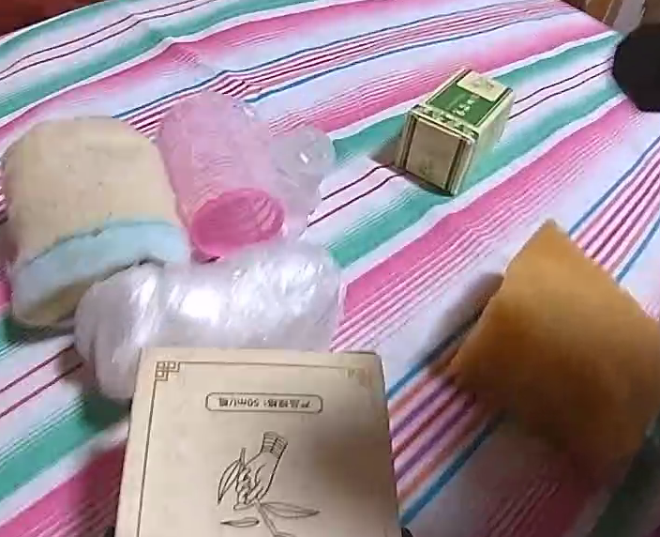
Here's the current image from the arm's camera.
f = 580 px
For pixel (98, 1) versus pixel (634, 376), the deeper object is pixel (98, 1).
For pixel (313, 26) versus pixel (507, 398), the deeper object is pixel (313, 26).
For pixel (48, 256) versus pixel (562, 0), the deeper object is pixel (562, 0).
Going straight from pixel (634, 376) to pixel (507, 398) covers 4.3 cm.
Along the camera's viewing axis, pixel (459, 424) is 17.1 cm out.
